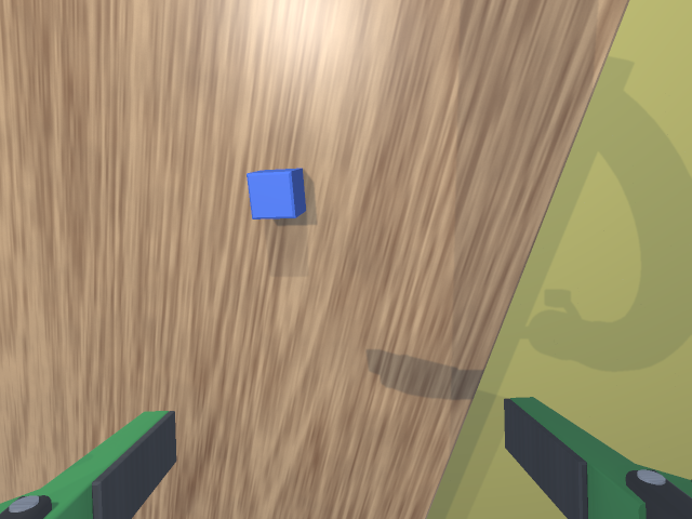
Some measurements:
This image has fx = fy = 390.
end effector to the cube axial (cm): 13
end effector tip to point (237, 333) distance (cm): 23
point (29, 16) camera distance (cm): 29
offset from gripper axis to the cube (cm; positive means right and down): -4, -10
